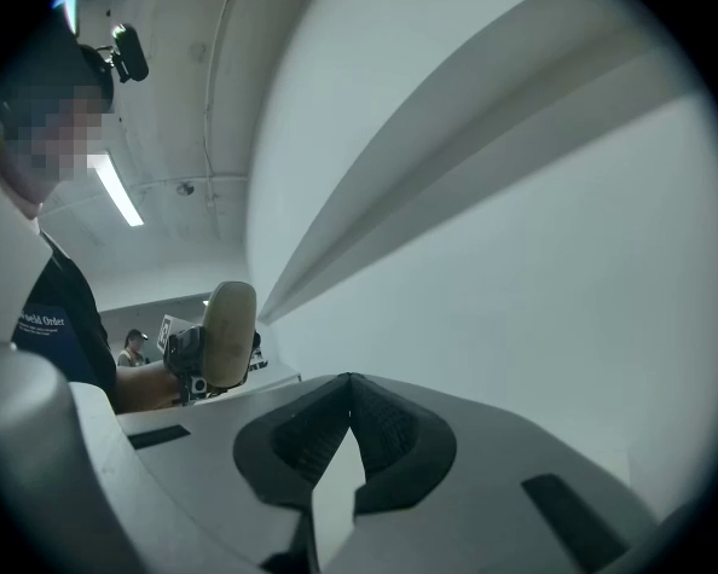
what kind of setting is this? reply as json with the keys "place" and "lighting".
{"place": "indoor room with pale walls", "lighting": "ceiling strip light"}
What distance is there between pixel (204,152) and the point at (229,331)?
2.51 metres
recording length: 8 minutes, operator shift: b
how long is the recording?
8 minutes
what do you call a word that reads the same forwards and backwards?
a palindrome
Next: depth of pixel (209,280) minus depth of pixel (329,243).
1.97 metres
Answer this for the image: the point at (229,331) closer to the camera than pixel (215,270)? Answer yes or no.
yes
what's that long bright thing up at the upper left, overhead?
it's a strip light on the ceiling.
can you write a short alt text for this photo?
a fisheye view past a pale gripper with black inner pads, with a person on the left and a plain wall on the right.
Find how much deeper pixel (214,256) is than pixel (311,358) in this image.
1.54 metres
